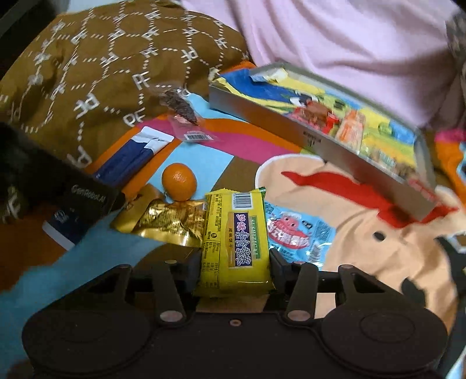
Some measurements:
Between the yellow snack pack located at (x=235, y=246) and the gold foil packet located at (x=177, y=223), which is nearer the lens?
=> The yellow snack pack.
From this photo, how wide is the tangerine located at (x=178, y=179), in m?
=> 0.031 m.
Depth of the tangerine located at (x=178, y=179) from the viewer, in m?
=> 0.191 m.
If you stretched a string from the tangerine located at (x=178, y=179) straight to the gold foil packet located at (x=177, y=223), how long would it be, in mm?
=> 39 mm.
